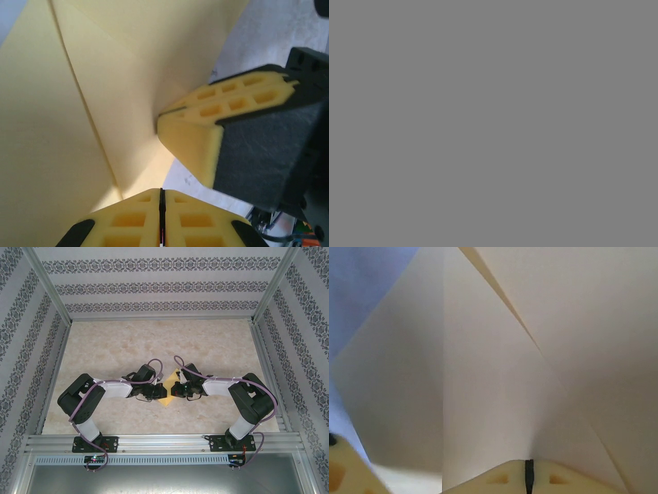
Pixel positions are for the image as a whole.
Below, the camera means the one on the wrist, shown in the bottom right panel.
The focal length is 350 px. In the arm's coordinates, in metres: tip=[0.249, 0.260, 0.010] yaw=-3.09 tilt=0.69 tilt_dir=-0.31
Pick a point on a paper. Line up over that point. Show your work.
Paper: at (619, 308)
Going straight down, the gripper lands at: (537, 475)
Offset right in the picture ≈ 0.020 m
Offset up in the picture ≈ 0.046 m
Picture right, in the arm's axes = (cos(yaw), sin(yaw)) = (cos(-3.09), sin(-3.09)) = (-0.999, -0.052)
Picture up, in the arm's axes = (-sin(yaw), cos(yaw)) = (0.052, -0.999)
Move = offset right × picture right + offset up × picture up = 0.020 × (-0.999, -0.052) + 0.046 × (0.052, -0.999) = (-0.018, -0.047) m
Goal = tip + move = (0.249, 0.260) + (-0.018, -0.047) = (0.231, 0.213) m
Length of the move = √((-0.018)² + (-0.047)²) = 0.050 m
Lined up before the move (within 0.02 m)? 0.050 ≥ 0.02, so no
